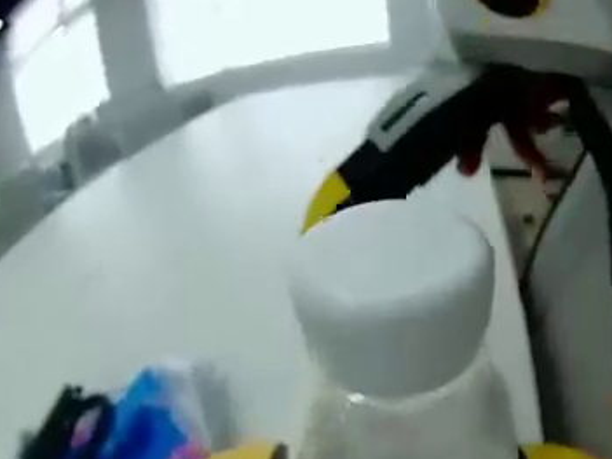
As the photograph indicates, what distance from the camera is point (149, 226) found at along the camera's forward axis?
1.943 feet

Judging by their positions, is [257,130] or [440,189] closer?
[440,189]

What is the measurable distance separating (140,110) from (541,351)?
1.700 metres

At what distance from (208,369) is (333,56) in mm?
2361

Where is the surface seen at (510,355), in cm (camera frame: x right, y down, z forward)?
(14.2, 8.6, 22.2)

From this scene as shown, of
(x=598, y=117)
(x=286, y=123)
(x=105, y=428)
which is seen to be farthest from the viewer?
(x=286, y=123)

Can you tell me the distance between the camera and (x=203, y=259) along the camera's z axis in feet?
1.448

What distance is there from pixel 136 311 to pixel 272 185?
0.990 ft

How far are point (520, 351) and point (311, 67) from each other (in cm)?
243.4

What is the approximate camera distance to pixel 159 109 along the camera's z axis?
158.7cm

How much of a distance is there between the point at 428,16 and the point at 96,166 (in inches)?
85.88

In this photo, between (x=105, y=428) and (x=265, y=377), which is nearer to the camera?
(x=105, y=428)

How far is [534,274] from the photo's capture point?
269 millimetres

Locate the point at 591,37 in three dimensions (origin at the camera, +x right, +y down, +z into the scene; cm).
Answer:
(8.4, -6.8, 8.1)

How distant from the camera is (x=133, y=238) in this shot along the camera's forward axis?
1.849ft

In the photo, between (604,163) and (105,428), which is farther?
(105,428)

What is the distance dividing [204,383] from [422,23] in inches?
92.73

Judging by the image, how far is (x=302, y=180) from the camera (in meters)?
0.590

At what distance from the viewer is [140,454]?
0.188m

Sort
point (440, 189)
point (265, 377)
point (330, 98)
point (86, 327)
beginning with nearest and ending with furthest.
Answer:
point (265, 377) < point (86, 327) < point (440, 189) < point (330, 98)

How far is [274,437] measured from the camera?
0.698 feet

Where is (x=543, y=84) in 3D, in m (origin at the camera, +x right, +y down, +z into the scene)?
(0.097, -0.069, 0.129)

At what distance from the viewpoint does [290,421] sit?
0.221 m
